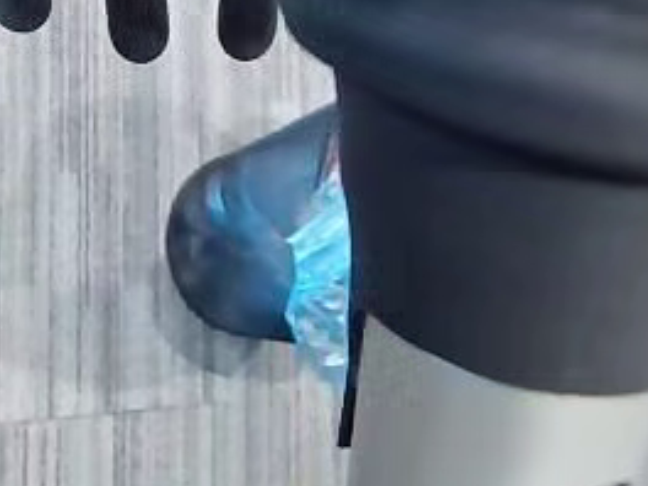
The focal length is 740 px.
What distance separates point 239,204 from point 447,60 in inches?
22.20

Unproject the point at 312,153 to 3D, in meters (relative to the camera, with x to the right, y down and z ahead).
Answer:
(-0.010, -0.073, 0.592)

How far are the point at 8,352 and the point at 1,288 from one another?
5.0 cm

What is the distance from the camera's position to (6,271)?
57.5 centimetres

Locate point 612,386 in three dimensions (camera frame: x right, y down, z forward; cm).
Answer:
(2.3, 1.1, 6.4)

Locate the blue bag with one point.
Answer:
[320,261]

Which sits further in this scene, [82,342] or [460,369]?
[82,342]

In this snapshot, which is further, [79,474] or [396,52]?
[79,474]

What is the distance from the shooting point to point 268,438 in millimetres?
688

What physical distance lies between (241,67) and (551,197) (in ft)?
2.108

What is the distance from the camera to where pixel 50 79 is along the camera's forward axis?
585mm

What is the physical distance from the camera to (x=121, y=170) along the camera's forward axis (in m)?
0.615

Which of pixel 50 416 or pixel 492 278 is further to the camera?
pixel 50 416

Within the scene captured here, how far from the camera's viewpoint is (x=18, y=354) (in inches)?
22.94

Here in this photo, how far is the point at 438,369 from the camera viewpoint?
6.7 cm

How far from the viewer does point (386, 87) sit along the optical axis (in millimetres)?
57

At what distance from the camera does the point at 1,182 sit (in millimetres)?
571

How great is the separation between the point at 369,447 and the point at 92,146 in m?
0.570
